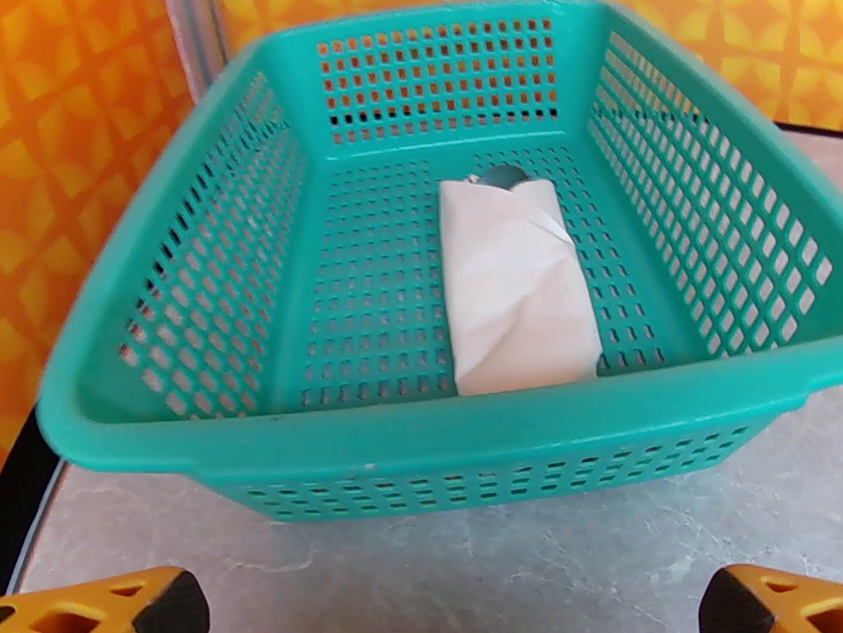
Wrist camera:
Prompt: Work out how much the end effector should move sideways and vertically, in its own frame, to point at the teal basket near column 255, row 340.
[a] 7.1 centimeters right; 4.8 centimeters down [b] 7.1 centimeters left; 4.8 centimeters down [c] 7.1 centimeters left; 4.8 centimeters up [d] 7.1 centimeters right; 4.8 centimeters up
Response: [b]

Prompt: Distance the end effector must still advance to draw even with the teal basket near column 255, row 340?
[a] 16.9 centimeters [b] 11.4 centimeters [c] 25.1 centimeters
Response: [a]

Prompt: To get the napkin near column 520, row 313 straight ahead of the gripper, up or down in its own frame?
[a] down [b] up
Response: [a]

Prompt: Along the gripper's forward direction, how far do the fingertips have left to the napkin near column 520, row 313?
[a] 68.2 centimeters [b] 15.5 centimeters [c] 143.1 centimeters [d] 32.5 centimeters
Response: [b]

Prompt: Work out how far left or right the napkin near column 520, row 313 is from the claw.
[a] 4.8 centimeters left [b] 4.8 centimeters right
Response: [b]

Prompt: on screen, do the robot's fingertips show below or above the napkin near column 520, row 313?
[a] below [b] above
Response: [a]

